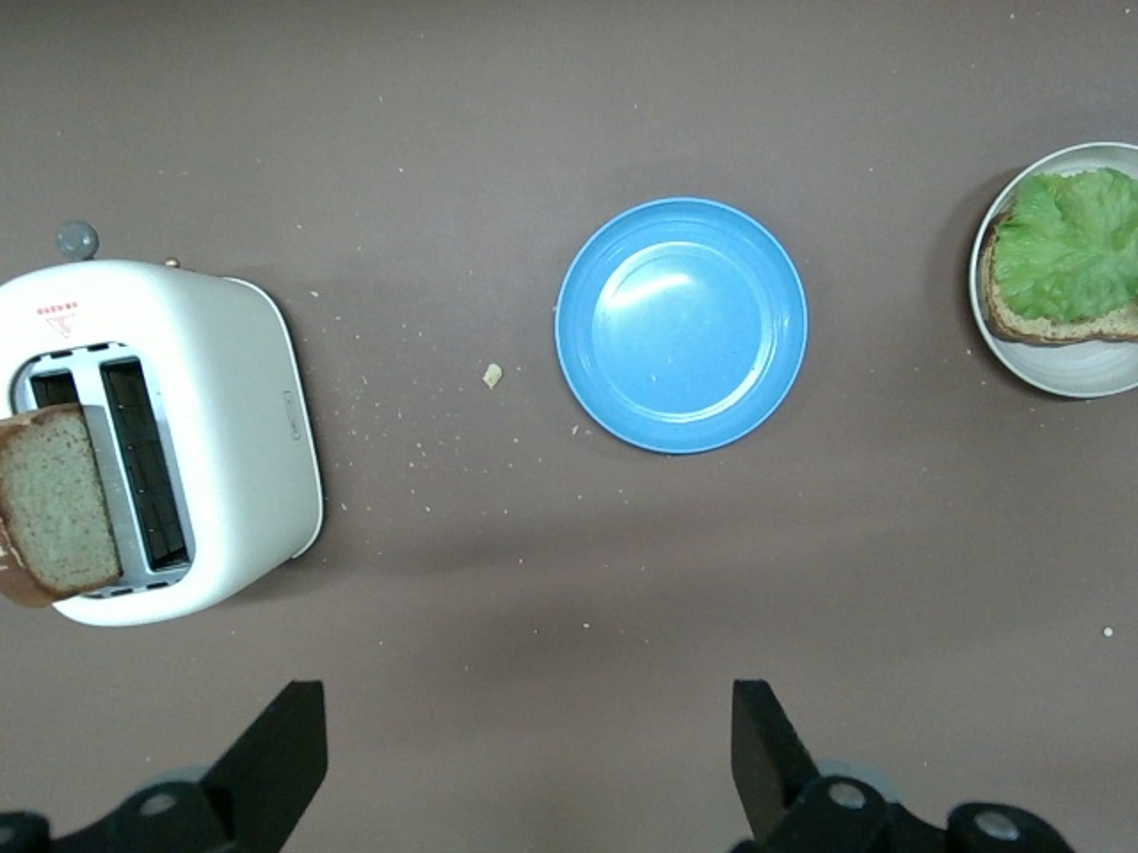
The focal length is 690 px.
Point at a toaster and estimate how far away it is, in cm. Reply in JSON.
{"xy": [175, 359], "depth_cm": 40.4}
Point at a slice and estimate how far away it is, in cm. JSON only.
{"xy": [57, 541], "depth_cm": 37.2}
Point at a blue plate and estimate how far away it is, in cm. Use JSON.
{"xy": [681, 306], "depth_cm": 55.3}
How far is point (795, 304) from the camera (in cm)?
54.4
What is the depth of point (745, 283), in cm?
54.9
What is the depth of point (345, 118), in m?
0.543
